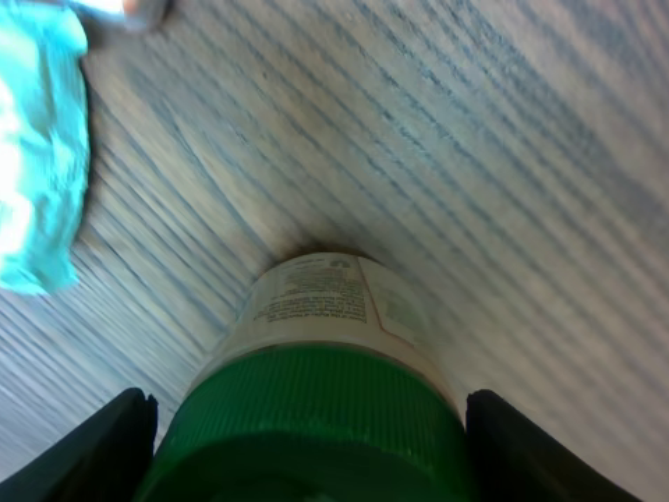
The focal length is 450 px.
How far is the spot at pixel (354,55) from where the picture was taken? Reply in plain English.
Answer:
Roughly 135 mm from the viewpoint.
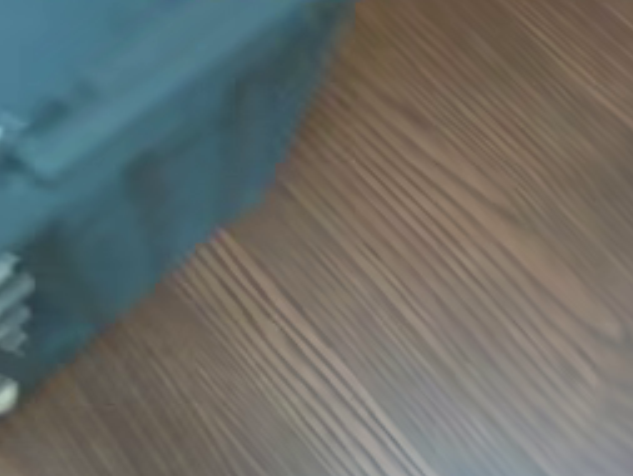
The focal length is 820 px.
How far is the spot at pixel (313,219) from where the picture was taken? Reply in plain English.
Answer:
Roughly 441 mm from the viewpoint.
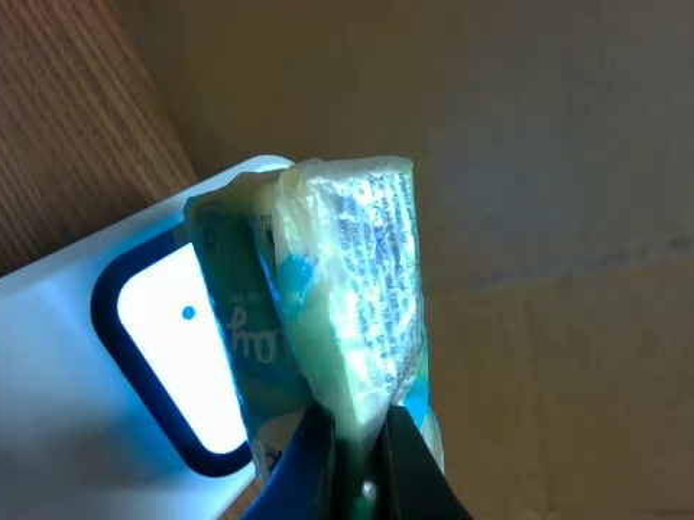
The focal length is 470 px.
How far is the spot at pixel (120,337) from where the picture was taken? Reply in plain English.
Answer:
Roughly 121 mm from the viewpoint.
